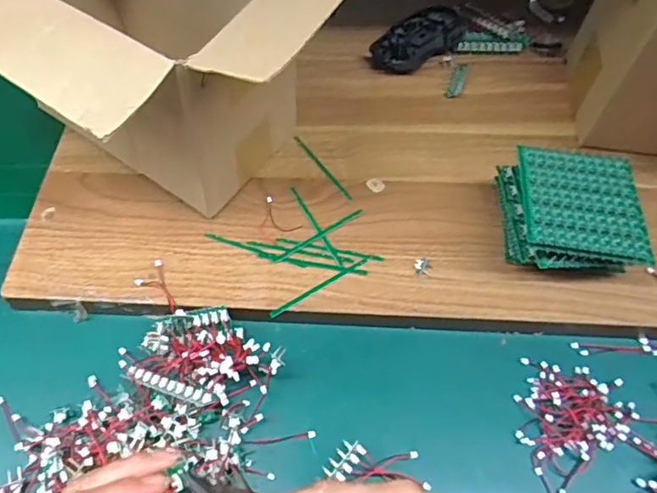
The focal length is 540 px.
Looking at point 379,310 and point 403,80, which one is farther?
point 403,80

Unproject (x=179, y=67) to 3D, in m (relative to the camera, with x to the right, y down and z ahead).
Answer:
(-0.089, -0.107, 0.307)

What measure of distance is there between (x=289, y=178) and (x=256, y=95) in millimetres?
96

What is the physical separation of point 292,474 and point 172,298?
15.3cm

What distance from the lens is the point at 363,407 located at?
0.39m

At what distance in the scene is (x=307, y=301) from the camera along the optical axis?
415 mm

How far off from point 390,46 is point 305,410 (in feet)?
1.20

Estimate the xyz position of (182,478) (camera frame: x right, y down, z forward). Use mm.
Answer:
(-73, 115, 271)

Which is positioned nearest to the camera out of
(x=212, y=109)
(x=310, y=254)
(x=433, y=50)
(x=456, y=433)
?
(x=212, y=109)

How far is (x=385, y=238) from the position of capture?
0.44 m

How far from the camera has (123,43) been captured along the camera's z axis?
31.3cm

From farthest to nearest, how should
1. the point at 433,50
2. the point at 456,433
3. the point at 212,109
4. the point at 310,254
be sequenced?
the point at 433,50 → the point at 310,254 → the point at 456,433 → the point at 212,109

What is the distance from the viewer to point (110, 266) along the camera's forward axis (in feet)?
1.39

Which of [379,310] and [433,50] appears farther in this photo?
[433,50]

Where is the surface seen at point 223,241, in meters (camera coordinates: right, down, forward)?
(-0.087, -0.004, 0.437)

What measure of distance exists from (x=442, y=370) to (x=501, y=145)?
216 mm

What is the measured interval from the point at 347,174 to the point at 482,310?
0.16 m

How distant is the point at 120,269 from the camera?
0.42 metres

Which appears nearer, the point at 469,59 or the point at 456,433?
the point at 456,433

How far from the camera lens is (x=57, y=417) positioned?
38.6 cm

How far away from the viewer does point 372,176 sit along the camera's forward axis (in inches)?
18.88

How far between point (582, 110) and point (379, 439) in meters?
0.34

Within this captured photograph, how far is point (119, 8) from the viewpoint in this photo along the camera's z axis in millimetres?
499
